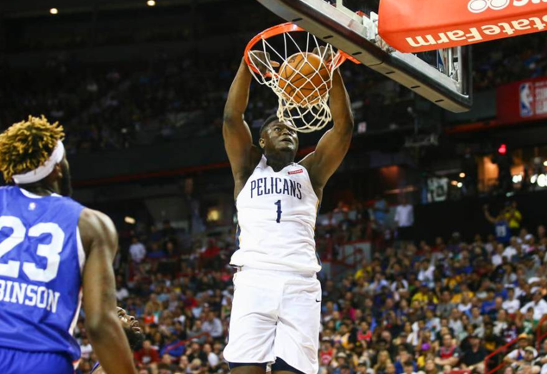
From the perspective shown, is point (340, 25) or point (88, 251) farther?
point (340, 25)

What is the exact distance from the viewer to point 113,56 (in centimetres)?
3035

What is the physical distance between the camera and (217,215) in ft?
87.8

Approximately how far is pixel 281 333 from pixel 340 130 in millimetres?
1459

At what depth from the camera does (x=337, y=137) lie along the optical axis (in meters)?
5.96

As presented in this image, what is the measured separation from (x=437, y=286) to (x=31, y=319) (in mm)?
13978

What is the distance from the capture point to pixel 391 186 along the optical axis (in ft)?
82.8

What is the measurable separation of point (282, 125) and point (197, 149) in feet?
63.6

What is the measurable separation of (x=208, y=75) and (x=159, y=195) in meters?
4.25

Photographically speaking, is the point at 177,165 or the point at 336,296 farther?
the point at 177,165

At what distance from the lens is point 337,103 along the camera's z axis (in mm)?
6022

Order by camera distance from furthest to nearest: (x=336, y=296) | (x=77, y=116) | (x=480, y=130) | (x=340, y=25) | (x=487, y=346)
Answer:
(x=77, y=116) → (x=480, y=130) → (x=336, y=296) → (x=487, y=346) → (x=340, y=25)

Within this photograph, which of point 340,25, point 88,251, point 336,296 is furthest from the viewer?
point 336,296

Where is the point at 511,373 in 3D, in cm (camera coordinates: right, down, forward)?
(316, 248, 1155)

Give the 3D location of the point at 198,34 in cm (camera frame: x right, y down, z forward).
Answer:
(-260, -529, 3014)

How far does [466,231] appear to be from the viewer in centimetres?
2103

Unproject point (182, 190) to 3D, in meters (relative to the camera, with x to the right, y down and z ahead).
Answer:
(-2.93, 0.10, 27.82)

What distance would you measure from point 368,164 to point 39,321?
74.0 ft

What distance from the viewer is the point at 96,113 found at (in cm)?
2832

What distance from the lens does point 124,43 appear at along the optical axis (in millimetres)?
30385

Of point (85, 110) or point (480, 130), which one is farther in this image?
point (85, 110)

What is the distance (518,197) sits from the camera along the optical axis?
20.5m

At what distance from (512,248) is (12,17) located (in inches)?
829
